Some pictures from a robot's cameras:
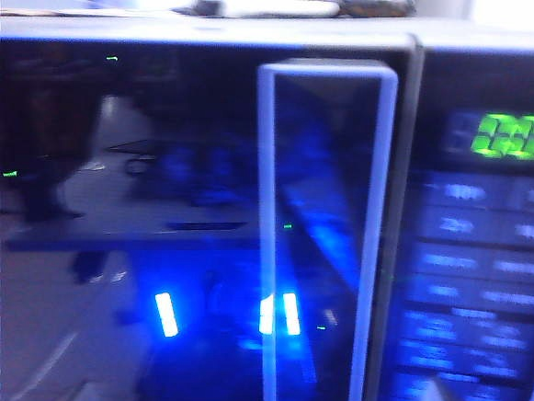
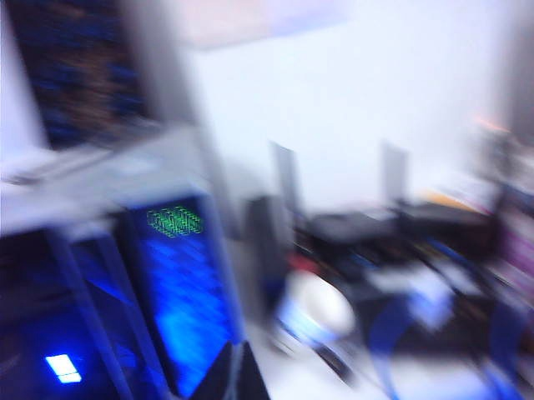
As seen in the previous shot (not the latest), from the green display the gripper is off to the left.
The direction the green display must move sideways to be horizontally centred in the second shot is right.
